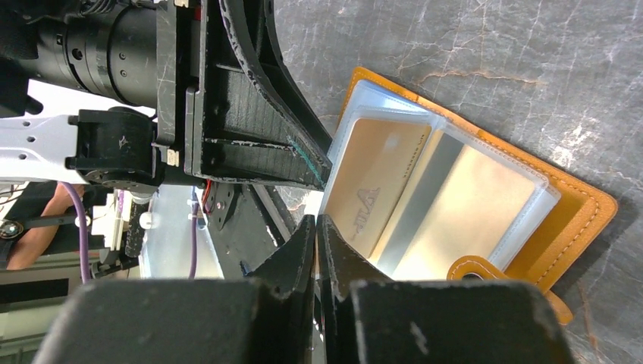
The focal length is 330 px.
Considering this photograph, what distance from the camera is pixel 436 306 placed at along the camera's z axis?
0.104 ft

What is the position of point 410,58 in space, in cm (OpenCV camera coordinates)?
(5.3, -7.4, 19.2)

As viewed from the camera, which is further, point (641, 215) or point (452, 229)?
point (452, 229)

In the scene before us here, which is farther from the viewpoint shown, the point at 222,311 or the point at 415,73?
the point at 415,73

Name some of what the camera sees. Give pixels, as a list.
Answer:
- clear sleeve (531, 205)

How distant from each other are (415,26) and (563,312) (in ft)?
0.523

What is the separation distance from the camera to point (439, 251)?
0.517ft

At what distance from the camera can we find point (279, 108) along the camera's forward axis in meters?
0.172

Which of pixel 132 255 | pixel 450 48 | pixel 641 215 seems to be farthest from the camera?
pixel 132 255

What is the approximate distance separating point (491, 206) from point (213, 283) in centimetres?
13.3

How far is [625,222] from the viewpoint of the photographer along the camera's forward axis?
11.3cm

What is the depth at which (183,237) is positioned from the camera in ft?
1.815

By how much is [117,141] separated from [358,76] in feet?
0.892

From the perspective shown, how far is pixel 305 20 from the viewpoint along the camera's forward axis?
28.6 centimetres

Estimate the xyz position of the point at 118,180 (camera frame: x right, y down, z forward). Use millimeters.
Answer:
(-213, -3, 344)

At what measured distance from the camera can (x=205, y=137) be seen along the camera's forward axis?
0.172 metres

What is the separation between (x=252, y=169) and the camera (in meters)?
0.193

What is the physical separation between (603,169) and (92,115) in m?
0.410
